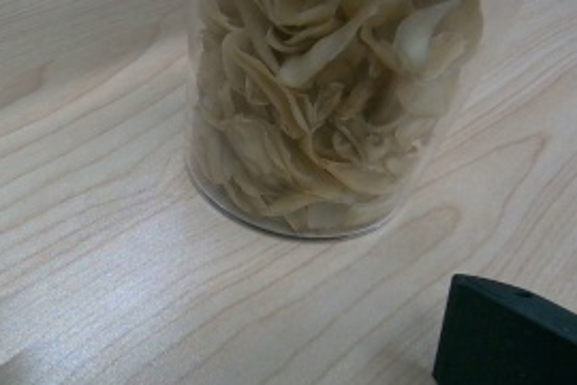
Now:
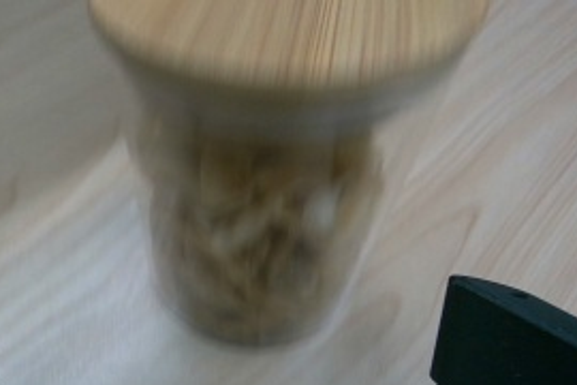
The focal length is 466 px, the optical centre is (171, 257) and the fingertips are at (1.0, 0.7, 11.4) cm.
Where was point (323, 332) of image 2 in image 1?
[377, 233]
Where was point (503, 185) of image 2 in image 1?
[574, 117]
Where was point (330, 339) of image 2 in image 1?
[384, 240]
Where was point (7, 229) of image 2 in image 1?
[30, 109]
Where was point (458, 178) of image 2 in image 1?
[526, 107]
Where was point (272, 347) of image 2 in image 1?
[321, 242]
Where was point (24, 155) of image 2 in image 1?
[55, 46]
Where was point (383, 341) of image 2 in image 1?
[442, 248]
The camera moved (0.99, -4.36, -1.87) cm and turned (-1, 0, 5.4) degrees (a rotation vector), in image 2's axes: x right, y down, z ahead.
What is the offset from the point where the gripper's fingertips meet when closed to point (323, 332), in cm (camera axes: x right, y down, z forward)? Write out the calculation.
In image 1: (377, 233)
Lens distortion: small
Corrected for the turn = (377, 233) rotated by (1, 0, -5.4) degrees = (374, 206)
Parallax in y = 206 - 332 = -126 px
Pixels from centre = 206 - 257 = -51 px
Depth = (focal length * move down - pixels from centre * move ahead) / parallax = (466 * (-4.36) - (-51) * (-1.87)) / (-126) = (-2031.76 - 95.37) / (-126) = -2127.13 / (-126) = 16.9 cm
Right of the camera = (x - centre x) * depth / focal length = (323 - 171) * 16.9 / 466 = 5.5 cm
Down from the camera = (y - centre y) * depth / focal length = (332 - 257) * 16.9 / 466 = 2.7 cm
From the fingertips = (right, down, depth) - fingertips = (5.5, 2.7, 16.9) - (1.0, 0.7, 11.4) = (4.5, 2.0, 5.5) cm
Would the fingertips close on that exact spot? no
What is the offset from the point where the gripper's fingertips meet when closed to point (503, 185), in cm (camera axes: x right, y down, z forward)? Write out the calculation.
In image 1: (574, 117)
Lens distortion: small
Corrected for the turn = (574, 117) rotated by (1, 0, -5.4) degrees = (561, 70)
Parallax in y = 70 - 185 = -115 px
Pixels from centre = 70 - 257 = -187 px
Depth = (focal length * move down - pixels from centre * move ahead) / parallax = (466 * (-4.36) - (-187) * (-1.87)) / (-115) = (-2031.76 - 349.69) / (-115) = -2381.45 / (-115) = 20.7 cm
Right of the camera ~ 14.9 cm
Down from the camera ~ -3.2 cm
From the fingertips = (right, down, depth) - fingertips = (14.9, -3.2, 20.7) - (1.0, 0.7, 11.4) = (13.9, -3.9, 9.3) cm
Would the fingertips close on that exact spot? no
